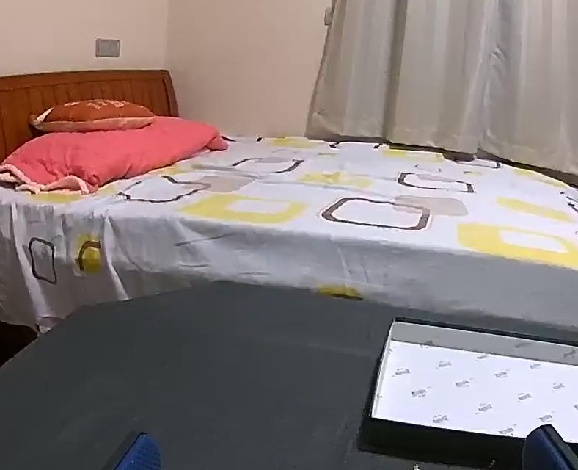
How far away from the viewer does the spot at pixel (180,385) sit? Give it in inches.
19.1 inches
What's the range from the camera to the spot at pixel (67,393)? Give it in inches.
18.0 inches
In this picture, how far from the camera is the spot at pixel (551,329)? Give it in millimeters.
646 millimeters
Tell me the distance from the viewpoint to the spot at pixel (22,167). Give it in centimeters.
124.0 centimeters
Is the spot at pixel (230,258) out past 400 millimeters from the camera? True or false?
True
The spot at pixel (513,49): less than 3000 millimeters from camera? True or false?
True
